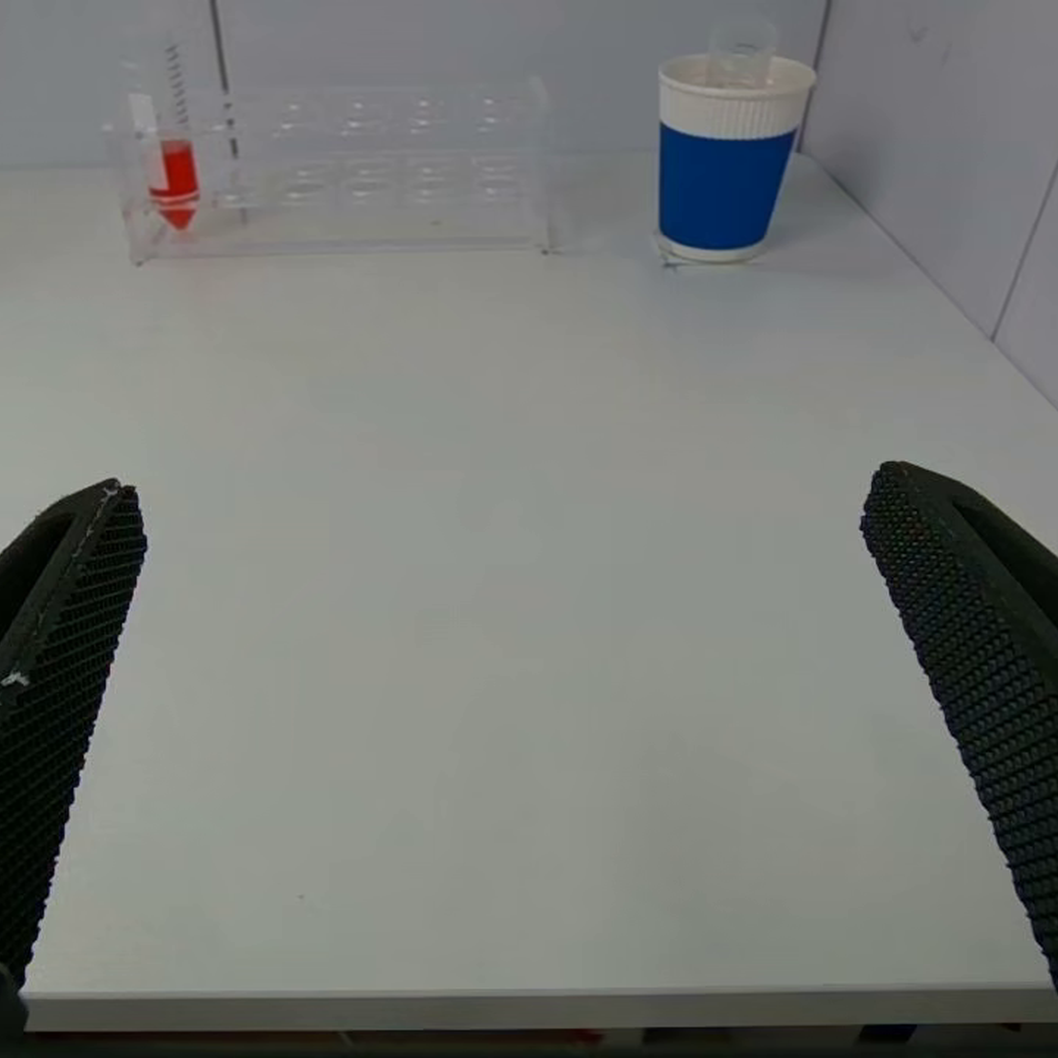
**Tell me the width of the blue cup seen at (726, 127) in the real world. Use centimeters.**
About 6.3 cm across.

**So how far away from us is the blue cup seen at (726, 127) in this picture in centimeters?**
It's 46.7 cm away.

